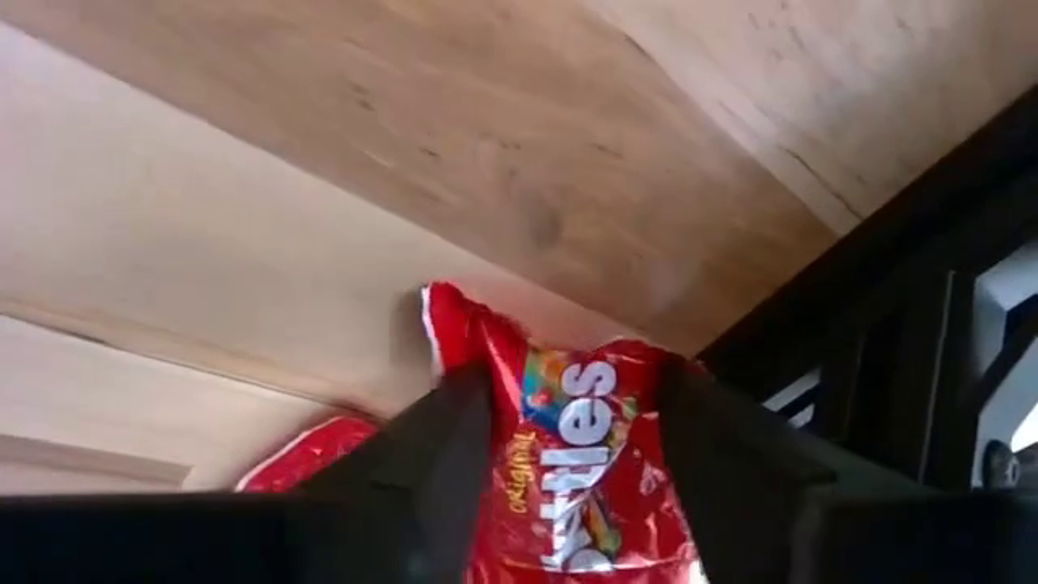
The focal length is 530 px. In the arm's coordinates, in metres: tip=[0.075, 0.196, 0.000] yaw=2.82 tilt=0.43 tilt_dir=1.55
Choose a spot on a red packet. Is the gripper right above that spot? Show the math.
Red packet: pixel (566, 438)
Where the gripper would land: (579, 381)
Gap right in the image ≈ -0.004 m
Gap up in the image ≈ -0.007 m
Image right, in the arm's axes = (cos(yaw), sin(yaw)) = (cos(2.82), sin(2.82)) = (-0.949, 0.316)
Image up, in the arm's axes = (-sin(yaw), cos(yaw)) = (-0.316, -0.949)
Move = gap right * image right + gap up * image up = -0.004 * (-0.949, 0.316) + (-0.007) * (-0.316, -0.949) = (0.006, 0.005) m
New position = tip + move = (0.075, 0.196) + (0.006, 0.005) = (0.081, 0.201) m
Distance to move = sqrt(0.006^2 + 0.005^2) = 0.008 m
Lined up (within 0.02 m)? 0.008 < 0.02, so yes
